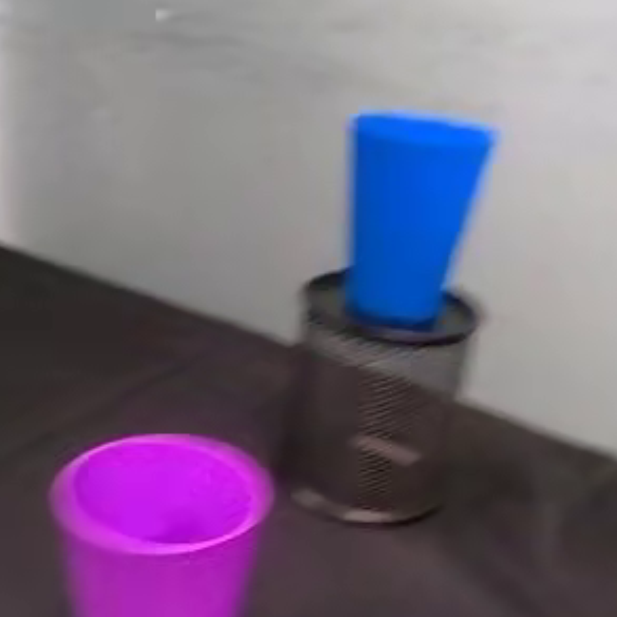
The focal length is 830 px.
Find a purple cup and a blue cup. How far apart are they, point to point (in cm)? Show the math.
Purple cup: at (161, 571), depth ≈ 22.9 cm
Blue cup: at (418, 220), depth ≈ 34.7 cm
Gap in the image plane ≈ 15.5 cm
Depth gap = 34.7 - 22.9 = 11.8 cm
Straight-line distance = √(gap in the image plane² + depth gap²) = √(15.5² + 11.8²) = 19.5 cm
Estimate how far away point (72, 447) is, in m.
0.430
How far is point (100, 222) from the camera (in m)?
1.034
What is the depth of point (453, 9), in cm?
72.8
